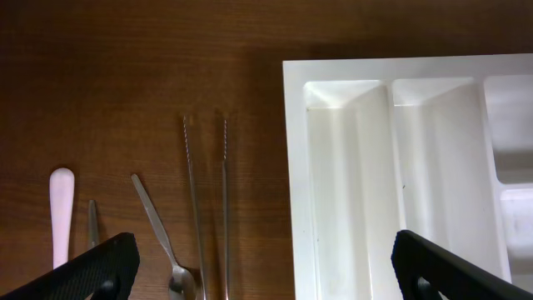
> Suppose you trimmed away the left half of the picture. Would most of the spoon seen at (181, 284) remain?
no
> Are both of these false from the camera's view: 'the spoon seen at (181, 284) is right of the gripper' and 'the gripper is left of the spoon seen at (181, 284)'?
yes
